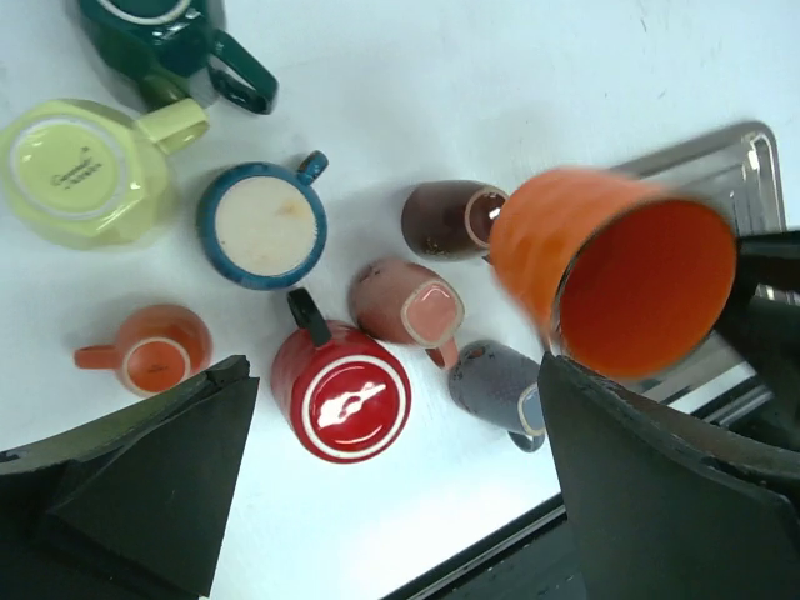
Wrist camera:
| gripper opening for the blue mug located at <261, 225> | 0.08 m |
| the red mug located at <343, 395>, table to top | 0.09 m |
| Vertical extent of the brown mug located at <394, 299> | 0.09 m |
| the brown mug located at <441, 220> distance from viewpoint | 0.35 m |
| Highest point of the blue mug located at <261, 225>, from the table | 0.06 m |
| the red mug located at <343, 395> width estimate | 0.08 m |
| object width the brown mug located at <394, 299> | 0.05 m |
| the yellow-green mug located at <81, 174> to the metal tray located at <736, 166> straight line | 0.61 m |
